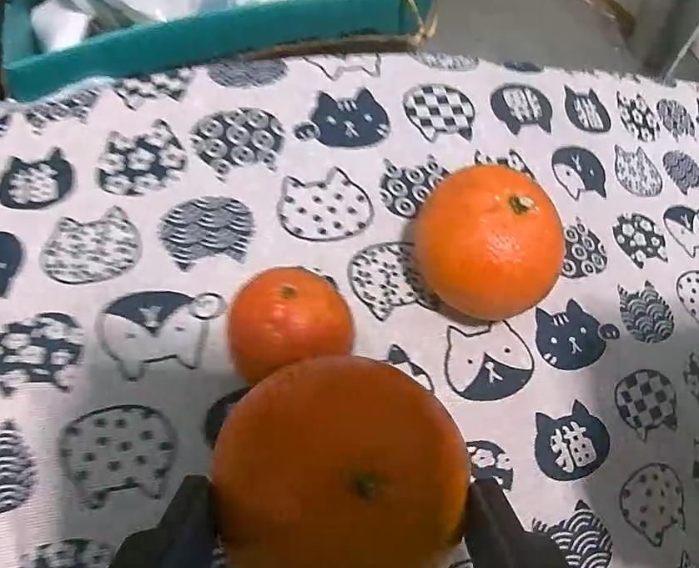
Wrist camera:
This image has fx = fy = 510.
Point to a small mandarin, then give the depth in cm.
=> column 289, row 321, 16 cm
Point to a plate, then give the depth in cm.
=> Plate not visible.
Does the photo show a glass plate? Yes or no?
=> No.
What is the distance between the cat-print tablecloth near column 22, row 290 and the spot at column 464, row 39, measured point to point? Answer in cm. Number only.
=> 107
